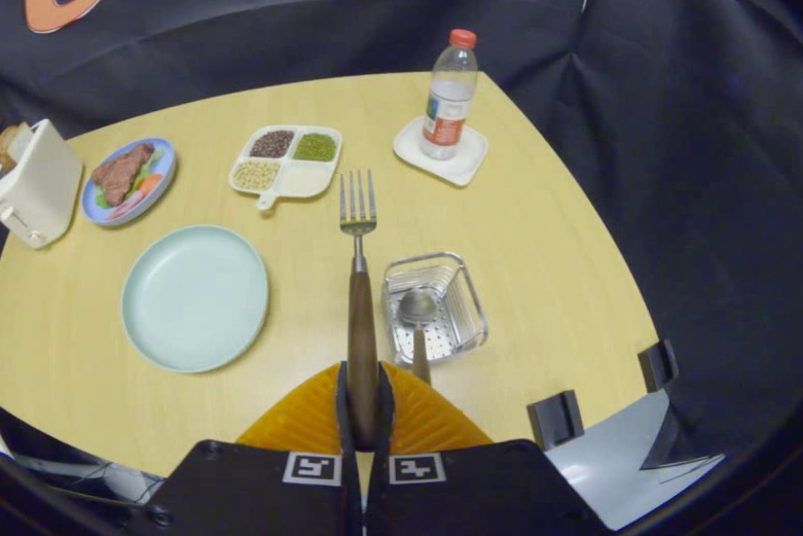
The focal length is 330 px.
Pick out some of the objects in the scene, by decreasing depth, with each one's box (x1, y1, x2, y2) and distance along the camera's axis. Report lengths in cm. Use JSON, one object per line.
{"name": "white divided dish", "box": [393, 116, 488, 187], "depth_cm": 51.2}
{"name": "blue plate", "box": [80, 138, 176, 226], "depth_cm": 49.2}
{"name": "white divided dish", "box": [228, 124, 342, 211], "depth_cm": 46.8}
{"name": "meat steak", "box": [92, 143, 154, 207], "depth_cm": 44.0}
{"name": "plastic bottle", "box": [419, 29, 477, 160], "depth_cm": 37.9}
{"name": "light green plate", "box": [121, 225, 268, 373], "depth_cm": 35.3}
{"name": "metal spoon", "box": [399, 288, 438, 385], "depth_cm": 33.3}

